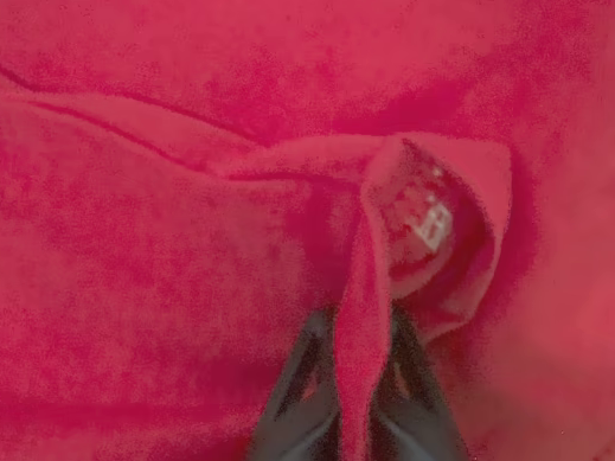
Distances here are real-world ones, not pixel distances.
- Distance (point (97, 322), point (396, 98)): 6.4 centimetres
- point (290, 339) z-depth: 9.7 centimetres
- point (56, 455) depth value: 9.9 centimetres
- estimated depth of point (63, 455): 9.9 centimetres
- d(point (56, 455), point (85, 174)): 4.7 centimetres
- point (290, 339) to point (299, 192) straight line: 2.4 centimetres
